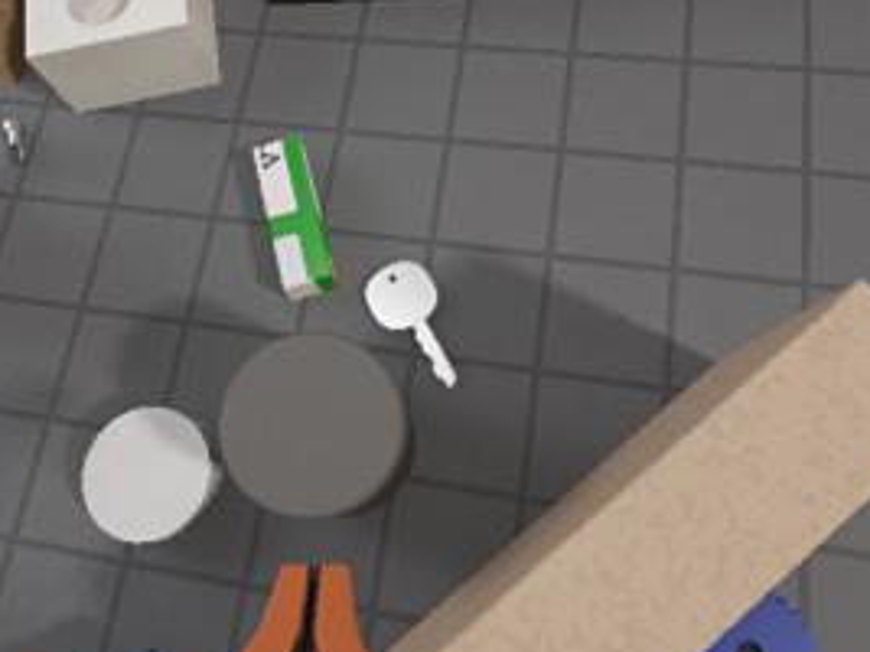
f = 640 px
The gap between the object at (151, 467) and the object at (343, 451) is 2.1 cm.
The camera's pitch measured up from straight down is 16 deg.
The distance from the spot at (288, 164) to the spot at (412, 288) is 7.7 cm.
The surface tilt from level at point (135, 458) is 0 deg.
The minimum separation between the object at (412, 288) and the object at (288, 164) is 1.3 cm.
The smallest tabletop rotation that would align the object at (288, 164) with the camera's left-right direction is 75 deg.
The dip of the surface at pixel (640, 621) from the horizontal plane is 0 deg.
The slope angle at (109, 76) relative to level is 90 deg.
